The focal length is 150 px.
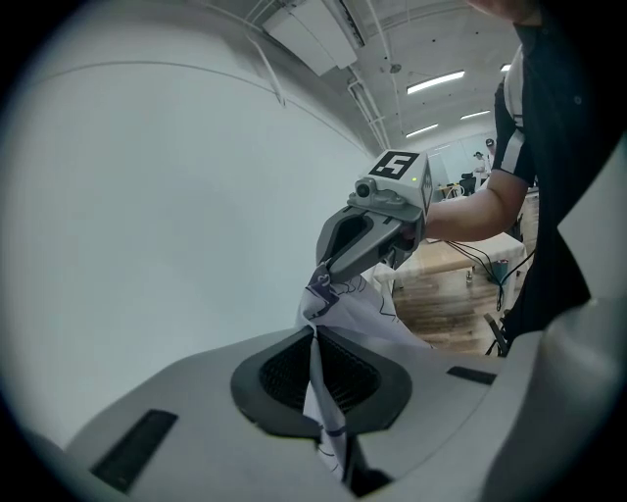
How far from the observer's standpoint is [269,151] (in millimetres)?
563

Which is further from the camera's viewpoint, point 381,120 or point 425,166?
point 381,120

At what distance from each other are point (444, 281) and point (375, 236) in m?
2.05

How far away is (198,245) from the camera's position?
31.3 cm

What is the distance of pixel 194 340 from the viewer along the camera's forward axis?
0.838ft

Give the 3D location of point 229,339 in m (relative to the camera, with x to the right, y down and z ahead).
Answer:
(-0.219, 0.230, 0.320)

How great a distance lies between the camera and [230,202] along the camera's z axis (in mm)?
401

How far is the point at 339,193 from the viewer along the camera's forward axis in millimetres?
1037

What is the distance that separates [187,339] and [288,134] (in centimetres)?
97.9

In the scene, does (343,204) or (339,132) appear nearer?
(343,204)

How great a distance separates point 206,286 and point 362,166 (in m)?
2.40

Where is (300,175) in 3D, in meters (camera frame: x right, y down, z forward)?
(-0.071, -0.392, 0.704)

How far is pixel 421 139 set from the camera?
155.86 inches

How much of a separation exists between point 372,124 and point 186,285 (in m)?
3.81

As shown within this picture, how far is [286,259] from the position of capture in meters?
0.53

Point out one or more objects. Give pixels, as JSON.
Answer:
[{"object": "cloth", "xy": [361, 310]}]

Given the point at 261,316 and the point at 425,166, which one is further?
the point at 261,316

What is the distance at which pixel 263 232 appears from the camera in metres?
0.47
